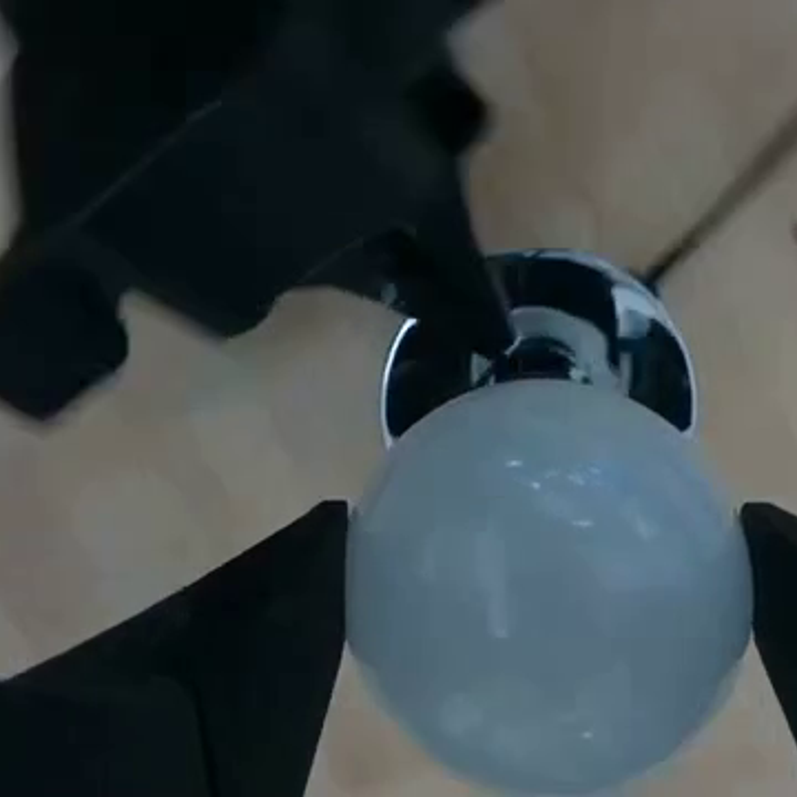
Distance from the claw tips to the bulb is estimated at 18 mm.
